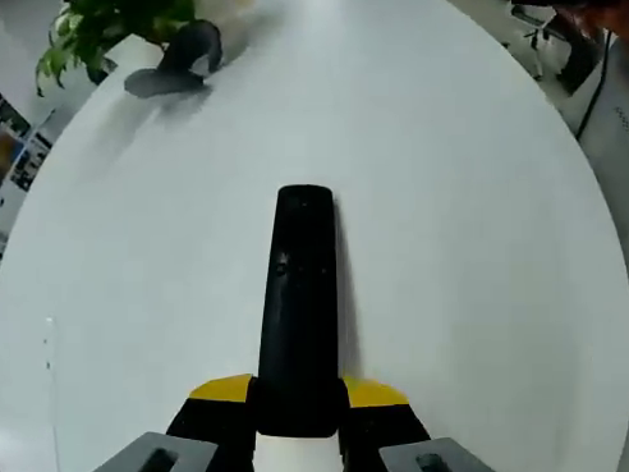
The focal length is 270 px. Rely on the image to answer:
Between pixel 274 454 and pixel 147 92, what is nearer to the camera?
pixel 274 454

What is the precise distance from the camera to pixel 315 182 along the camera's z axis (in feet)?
0.647

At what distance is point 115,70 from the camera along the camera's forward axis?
2.127ft

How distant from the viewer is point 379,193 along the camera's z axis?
7.16 inches

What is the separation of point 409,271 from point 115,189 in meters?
0.330

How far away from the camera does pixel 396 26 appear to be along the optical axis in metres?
0.303

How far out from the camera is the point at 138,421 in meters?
0.140

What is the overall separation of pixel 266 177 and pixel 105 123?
463mm

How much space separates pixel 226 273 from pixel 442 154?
183mm

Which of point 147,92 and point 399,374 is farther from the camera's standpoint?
point 147,92

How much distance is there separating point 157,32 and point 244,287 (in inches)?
16.45

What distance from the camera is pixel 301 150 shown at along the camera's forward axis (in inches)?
8.47

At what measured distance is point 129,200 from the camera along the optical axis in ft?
0.807

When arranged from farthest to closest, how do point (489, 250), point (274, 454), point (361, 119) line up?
point (361, 119), point (489, 250), point (274, 454)

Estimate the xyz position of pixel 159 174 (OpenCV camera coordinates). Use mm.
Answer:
(-165, -67, 250)

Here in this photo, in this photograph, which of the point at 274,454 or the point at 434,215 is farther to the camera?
the point at 434,215

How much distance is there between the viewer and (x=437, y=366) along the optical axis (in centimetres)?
12.7

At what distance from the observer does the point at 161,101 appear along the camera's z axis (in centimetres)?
34.0

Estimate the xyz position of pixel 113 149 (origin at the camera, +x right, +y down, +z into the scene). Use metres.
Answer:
(-0.312, -0.139, 0.320)

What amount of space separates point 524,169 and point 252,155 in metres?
0.233

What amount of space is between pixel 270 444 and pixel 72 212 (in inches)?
15.92

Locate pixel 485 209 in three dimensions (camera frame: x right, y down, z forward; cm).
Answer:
(11.8, -1.9, 15.9)

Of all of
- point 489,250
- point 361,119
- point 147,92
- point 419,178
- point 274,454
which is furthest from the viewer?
point 147,92
